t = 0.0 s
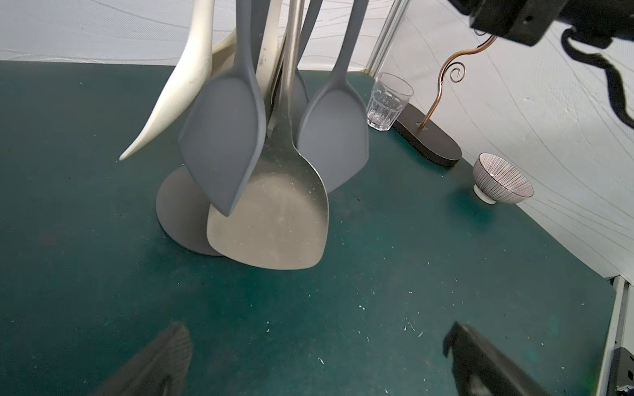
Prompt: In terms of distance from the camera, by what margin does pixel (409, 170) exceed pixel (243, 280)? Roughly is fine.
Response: 9 inches

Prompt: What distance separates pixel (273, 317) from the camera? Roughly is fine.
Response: 11 inches

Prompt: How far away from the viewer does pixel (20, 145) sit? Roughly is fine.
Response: 12 inches

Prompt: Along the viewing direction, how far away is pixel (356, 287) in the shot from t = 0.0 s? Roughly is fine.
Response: 13 inches

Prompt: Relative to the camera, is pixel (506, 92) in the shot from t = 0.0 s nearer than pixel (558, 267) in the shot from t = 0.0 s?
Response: no

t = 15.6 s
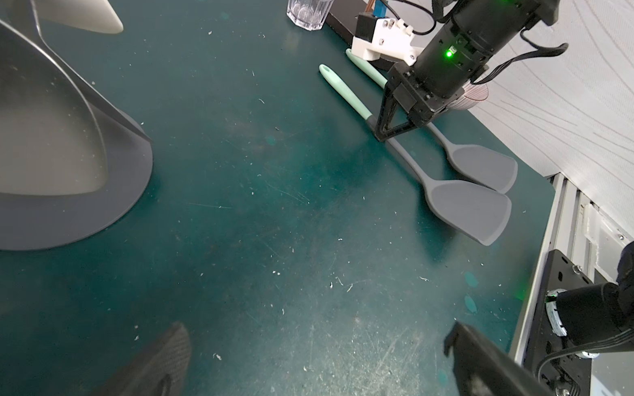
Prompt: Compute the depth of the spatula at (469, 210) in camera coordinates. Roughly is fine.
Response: 13 inches

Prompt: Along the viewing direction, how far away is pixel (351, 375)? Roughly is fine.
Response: 9 inches

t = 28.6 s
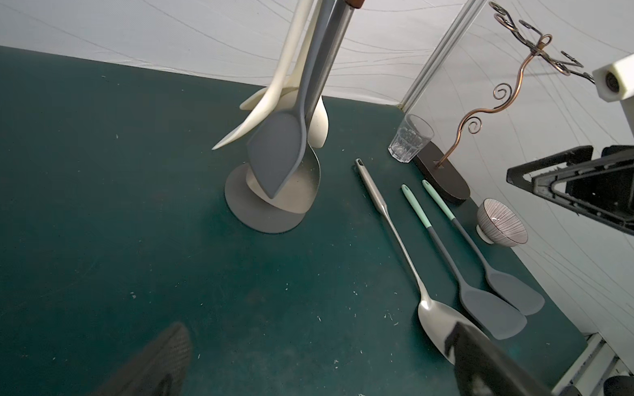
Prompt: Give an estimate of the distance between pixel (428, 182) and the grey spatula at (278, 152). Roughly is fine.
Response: 19 inches

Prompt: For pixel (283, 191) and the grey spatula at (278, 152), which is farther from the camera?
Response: pixel (283, 191)

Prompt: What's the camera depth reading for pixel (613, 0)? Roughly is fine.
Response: 20 inches

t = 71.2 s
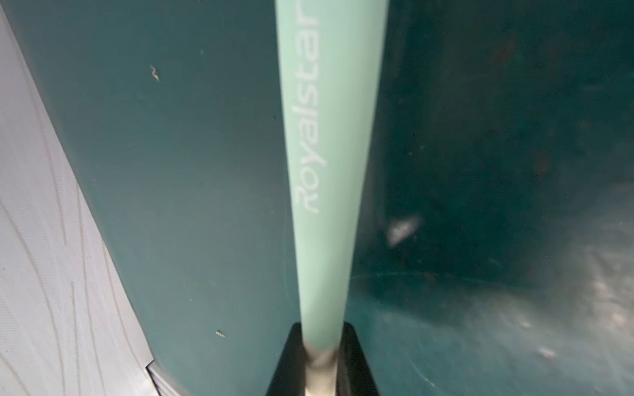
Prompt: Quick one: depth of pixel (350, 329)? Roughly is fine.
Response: 4 inches

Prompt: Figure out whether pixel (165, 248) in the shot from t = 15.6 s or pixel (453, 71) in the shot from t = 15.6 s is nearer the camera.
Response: pixel (165, 248) in the shot from t = 15.6 s

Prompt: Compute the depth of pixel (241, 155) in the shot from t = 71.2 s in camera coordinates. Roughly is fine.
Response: 4 inches

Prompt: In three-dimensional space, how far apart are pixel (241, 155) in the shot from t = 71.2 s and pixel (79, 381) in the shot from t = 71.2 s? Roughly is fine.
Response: 15 inches

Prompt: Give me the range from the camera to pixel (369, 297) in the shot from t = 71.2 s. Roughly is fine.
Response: 4 inches

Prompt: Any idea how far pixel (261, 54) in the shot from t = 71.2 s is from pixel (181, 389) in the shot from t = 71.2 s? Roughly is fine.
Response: 16 inches

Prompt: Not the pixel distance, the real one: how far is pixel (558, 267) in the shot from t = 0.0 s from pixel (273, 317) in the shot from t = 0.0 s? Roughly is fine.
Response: 20 inches

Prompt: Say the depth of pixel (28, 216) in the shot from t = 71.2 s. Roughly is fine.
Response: 9 inches

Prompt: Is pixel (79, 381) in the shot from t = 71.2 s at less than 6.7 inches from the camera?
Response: no

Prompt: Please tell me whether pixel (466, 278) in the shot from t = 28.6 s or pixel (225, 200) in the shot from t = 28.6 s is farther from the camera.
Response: pixel (466, 278) in the shot from t = 28.6 s

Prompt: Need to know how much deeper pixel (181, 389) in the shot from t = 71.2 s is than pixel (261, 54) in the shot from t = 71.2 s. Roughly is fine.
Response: 10 inches

